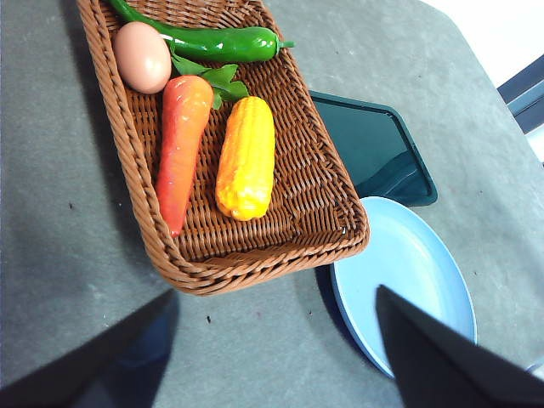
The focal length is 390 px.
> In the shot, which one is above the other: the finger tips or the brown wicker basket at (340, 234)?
In the shot, the brown wicker basket at (340, 234) is above the finger tips.
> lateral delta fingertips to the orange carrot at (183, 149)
Best guess: 0.074m left.
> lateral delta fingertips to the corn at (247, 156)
Best guess: 0.025m left.
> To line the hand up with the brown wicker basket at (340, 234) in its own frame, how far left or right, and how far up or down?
Move the gripper 0.052m right and 0.070m down.
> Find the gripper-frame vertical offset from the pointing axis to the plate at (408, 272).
Go 0.160m down.
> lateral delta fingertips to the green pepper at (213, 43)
Best guess: 0.063m left.
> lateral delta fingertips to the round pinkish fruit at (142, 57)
Best guess: 0.109m left.
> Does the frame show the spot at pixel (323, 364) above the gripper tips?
No.
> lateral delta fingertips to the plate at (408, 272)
Best guess: 0.149m right.
